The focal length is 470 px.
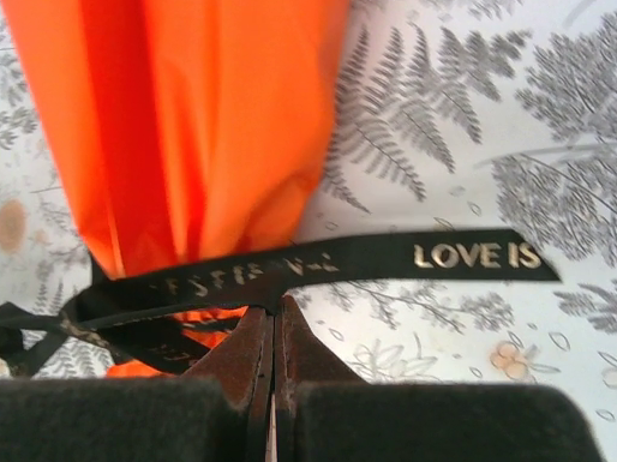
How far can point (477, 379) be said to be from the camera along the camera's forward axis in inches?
8.86

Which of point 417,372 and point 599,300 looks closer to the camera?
point 599,300

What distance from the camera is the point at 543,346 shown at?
0.214 meters

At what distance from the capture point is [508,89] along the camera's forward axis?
22.7cm

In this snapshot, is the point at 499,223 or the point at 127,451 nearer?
the point at 127,451

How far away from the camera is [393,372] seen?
242mm

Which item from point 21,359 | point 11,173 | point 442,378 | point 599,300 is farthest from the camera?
point 11,173

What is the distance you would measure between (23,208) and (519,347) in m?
0.385

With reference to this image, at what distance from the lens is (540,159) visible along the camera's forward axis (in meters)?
0.220

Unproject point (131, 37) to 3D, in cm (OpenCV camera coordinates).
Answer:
(-8.5, -9.3, 22.3)

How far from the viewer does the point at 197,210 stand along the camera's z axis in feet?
0.800

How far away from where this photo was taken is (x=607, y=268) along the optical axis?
20.6cm

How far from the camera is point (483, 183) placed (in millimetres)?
230

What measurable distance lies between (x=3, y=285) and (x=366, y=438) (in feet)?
1.488

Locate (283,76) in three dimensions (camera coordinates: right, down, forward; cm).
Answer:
(-1.2, -7.2, 22.1)

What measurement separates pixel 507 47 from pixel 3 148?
407 millimetres

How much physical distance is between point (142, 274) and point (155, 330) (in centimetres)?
3.0

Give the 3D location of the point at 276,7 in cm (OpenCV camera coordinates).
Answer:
(-1.5, -10.2, 21.7)

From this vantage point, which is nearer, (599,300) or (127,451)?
(127,451)

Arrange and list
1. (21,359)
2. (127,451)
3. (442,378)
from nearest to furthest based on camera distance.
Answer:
(127,451)
(442,378)
(21,359)

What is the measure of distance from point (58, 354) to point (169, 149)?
0.724ft

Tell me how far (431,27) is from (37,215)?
0.329m

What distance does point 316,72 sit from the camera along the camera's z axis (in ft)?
0.737
